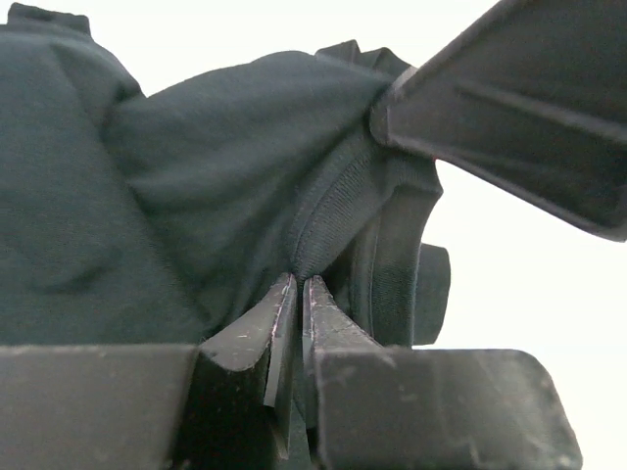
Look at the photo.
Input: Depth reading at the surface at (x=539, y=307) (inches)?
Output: approximately 9.2 in
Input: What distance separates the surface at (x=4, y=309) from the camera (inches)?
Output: approximately 5.3 in
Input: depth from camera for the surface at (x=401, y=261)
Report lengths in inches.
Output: approximately 6.1 in
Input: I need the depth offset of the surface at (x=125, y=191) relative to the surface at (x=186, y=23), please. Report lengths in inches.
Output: approximately -3.8 in
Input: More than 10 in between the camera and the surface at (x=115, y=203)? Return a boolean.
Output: false
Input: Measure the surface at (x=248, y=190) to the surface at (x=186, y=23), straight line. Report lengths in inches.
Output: approximately 6.2 in
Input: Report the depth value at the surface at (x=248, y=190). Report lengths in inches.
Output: approximately 5.6 in
